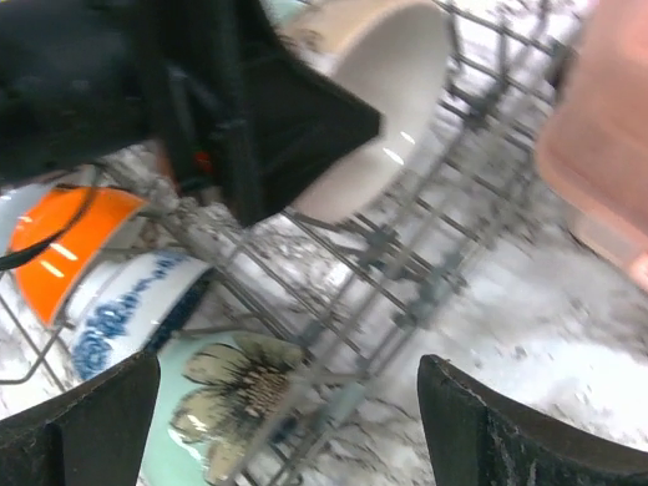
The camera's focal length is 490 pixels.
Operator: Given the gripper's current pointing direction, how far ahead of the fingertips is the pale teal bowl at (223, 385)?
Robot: 4.4 cm.
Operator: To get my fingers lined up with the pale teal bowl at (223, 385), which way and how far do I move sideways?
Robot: Left 3.4 cm.
